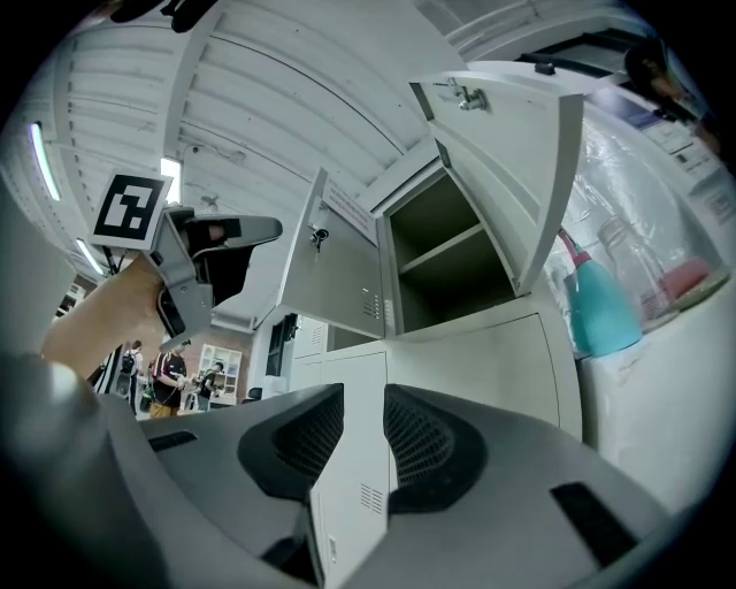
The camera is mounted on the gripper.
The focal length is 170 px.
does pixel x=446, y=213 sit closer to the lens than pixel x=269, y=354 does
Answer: Yes
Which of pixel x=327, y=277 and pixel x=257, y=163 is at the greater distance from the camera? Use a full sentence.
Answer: Of pixel x=327, y=277 and pixel x=257, y=163, the one farther from the camera is pixel x=257, y=163.
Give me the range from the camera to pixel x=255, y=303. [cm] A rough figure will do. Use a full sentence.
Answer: The camera's distance to pixel x=255, y=303 comes out to 352 cm.
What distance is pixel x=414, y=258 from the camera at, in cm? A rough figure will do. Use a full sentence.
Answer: Pixel x=414, y=258 is at a depth of 61 cm.
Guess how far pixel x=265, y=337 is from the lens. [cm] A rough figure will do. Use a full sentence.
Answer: Measured from the camera, pixel x=265, y=337 is 379 cm away.
